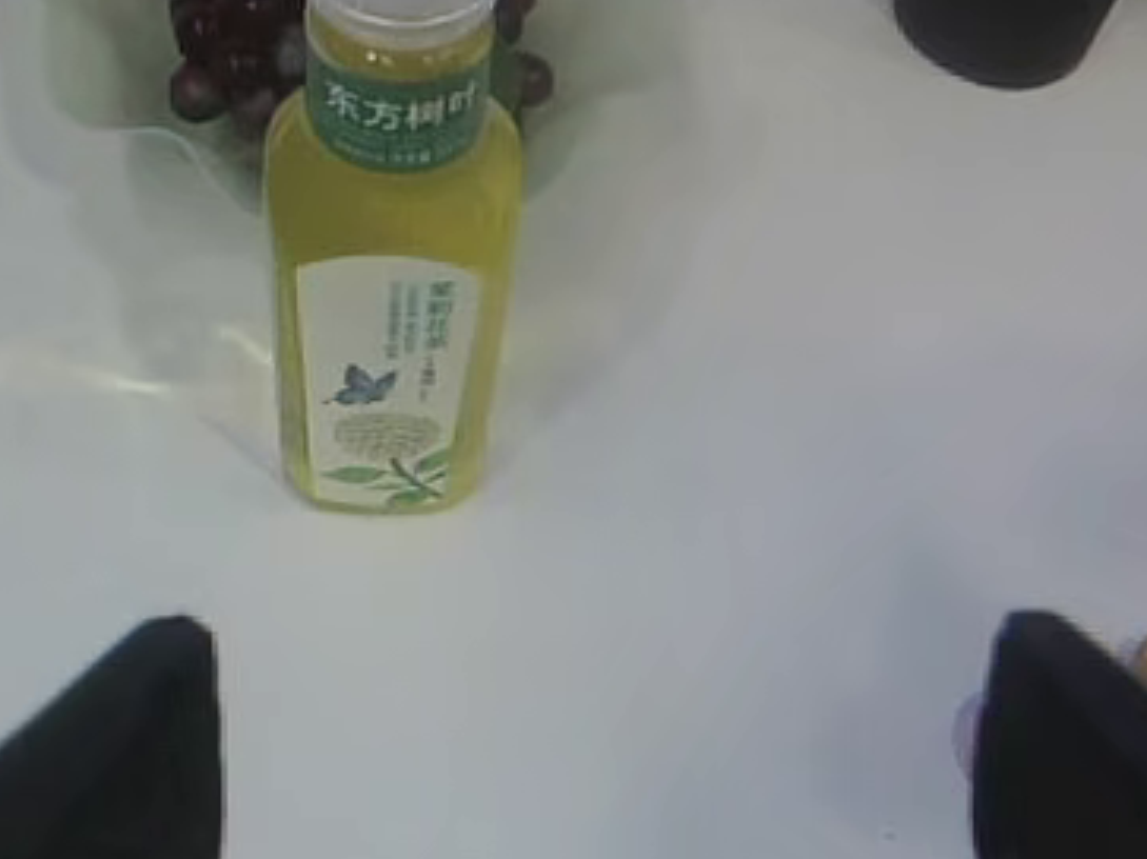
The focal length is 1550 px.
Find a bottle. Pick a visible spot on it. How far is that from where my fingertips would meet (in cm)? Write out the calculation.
Where the fingertips would meet: pixel (603, 720), depth ≈ 12.0 cm
Bottle: pixel (393, 165), depth ≈ 34.5 cm
Ahead = object depth − fingertip depth = 34.5 − 12.0 = 22.5 cm
Right of the fingertips ≈ -4.3 cm
Down from the fingertips ≈ -6.4 cm
Distance = √(ahead² + right² + down²) = √(22.5² + (-4.3)² + (-6.4)²) = 23.8 cm
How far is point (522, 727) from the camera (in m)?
0.428
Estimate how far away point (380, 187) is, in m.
0.349
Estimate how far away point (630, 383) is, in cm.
49.8
